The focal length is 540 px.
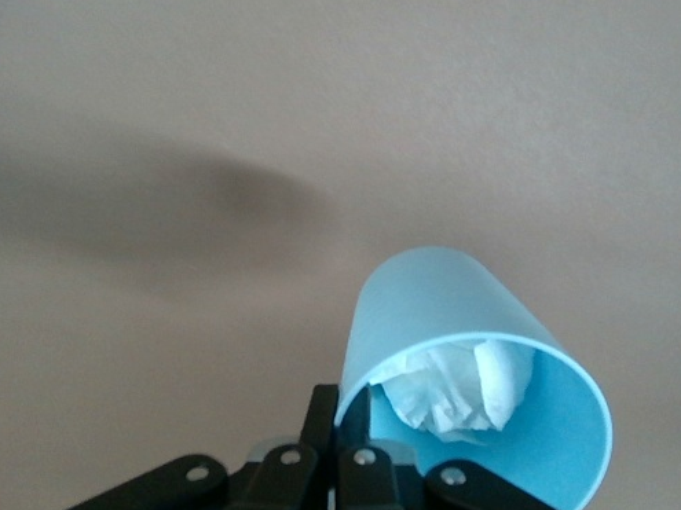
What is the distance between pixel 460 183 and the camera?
11.99 inches

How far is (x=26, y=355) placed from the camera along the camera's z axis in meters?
0.291

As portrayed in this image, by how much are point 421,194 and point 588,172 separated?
0.108m

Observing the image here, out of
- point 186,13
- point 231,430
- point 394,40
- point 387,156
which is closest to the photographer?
point 186,13

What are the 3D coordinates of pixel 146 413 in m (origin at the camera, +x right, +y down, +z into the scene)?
(-0.111, 0.091, 0.318)

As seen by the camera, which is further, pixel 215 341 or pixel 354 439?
pixel 215 341

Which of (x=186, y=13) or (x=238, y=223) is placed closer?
(x=186, y=13)

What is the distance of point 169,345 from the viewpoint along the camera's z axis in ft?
1.002

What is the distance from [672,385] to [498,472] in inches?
12.36

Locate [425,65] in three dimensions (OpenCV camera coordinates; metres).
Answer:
(0.045, -0.101, 0.276)

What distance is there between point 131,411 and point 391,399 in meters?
0.195

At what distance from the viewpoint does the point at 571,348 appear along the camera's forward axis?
0.364m

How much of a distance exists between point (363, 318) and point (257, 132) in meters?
0.140

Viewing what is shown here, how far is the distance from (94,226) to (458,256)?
7.29 inches

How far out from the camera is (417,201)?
30.3 cm

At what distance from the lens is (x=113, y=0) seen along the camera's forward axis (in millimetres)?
240

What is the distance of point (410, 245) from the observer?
12.32 inches

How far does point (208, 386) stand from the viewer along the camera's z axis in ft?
1.049

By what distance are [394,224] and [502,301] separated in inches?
5.42

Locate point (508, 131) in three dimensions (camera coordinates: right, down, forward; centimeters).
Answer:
(9.7, -7.1, 29.8)

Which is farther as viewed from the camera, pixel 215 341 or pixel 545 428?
pixel 215 341

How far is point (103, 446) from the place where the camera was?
320 millimetres

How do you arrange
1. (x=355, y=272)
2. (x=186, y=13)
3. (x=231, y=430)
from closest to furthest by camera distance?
(x=186, y=13) → (x=355, y=272) → (x=231, y=430)
